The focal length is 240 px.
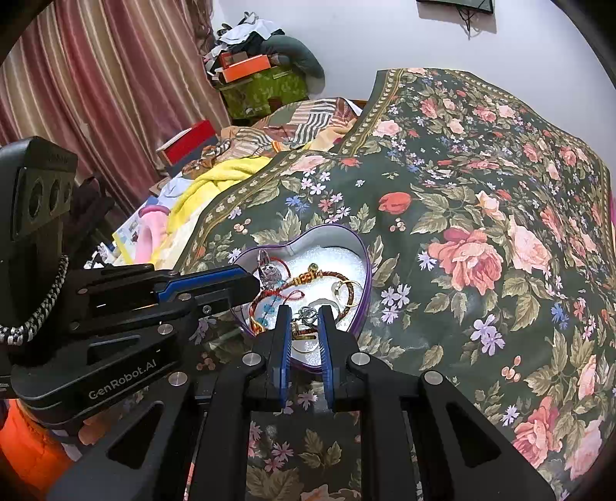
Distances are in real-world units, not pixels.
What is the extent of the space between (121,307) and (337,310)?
0.130 meters

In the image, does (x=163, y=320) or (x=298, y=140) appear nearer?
(x=163, y=320)

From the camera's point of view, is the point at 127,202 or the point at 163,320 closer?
the point at 163,320

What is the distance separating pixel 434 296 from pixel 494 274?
0.052 m

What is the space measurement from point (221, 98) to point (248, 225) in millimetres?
1630

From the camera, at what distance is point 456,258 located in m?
0.141

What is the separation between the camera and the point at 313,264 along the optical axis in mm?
163

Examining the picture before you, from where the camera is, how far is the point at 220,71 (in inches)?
44.07

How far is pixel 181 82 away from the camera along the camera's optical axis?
1.156 metres

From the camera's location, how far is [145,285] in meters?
0.119

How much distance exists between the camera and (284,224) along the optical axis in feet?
0.722

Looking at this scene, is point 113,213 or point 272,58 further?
point 113,213

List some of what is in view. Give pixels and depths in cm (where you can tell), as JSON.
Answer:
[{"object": "dark green floral bedspread", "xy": [462, 193], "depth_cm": 17.1}, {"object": "heart-shaped purple tin", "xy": [368, 266], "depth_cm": 14.1}, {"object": "striped curtain", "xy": [96, 77]}, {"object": "gold-beaded braided bracelet", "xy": [314, 276]}, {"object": "silver charm", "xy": [270, 274], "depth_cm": 16.6}, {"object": "silver ring", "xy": [308, 313]}]

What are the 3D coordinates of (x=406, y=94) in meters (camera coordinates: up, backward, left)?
(0.352, -0.397, -0.234)

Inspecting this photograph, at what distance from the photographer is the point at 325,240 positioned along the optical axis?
171 millimetres

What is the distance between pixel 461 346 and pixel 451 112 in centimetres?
51.7

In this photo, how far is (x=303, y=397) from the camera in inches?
5.20

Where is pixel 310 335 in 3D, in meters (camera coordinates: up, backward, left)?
(-0.047, -0.133, -0.006)
